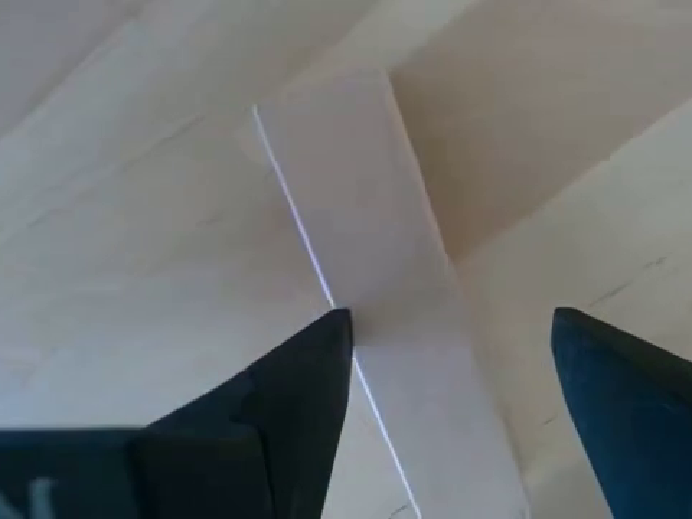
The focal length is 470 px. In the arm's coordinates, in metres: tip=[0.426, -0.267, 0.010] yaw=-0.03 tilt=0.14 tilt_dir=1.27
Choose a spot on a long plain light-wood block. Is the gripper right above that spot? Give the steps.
Long plain light-wood block: pixel (361, 245)
Spot straight below the gripper: (441, 319)
Gap right in the image ≈ -0.021 m
Gap up in the image ≈ 0.019 m
Image right, in the arm's axes = (cos(yaw), sin(yaw)) = (cos(-0.03), sin(-0.03)) = (1.000, -0.030)
Image up, in the arm's axes = (-sin(yaw), cos(yaw)) = (0.030, 1.000)
Move = gap right × image right + gap up × image up = -0.021 × (1.000, -0.030) + 0.019 × (0.030, 1.000) = (-0.020, 0.020) m
Target = tip + move = (0.426, -0.267) + (-0.020, 0.020) = (0.406, -0.247) m
Length of the move = √((-0.020)² + 0.020²) = 0.028 m
Lined up (within 0.02 m)? 0.028 ≥ 0.02, so no
